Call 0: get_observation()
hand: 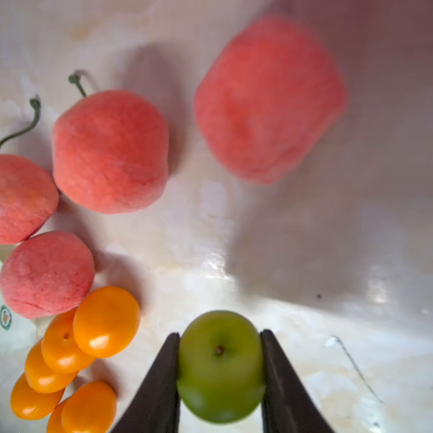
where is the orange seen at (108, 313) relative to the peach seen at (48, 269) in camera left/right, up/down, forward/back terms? Right: 2.7 centimeters, down: 2.1 centimeters, forward: 0.4 centimeters
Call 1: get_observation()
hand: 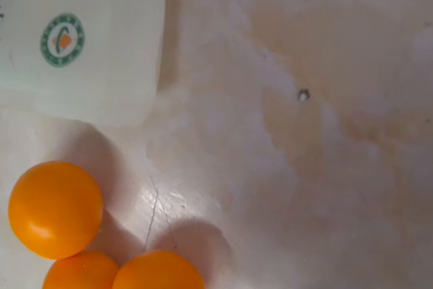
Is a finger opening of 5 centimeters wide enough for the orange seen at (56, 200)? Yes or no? Yes
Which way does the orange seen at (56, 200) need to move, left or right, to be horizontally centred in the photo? Right
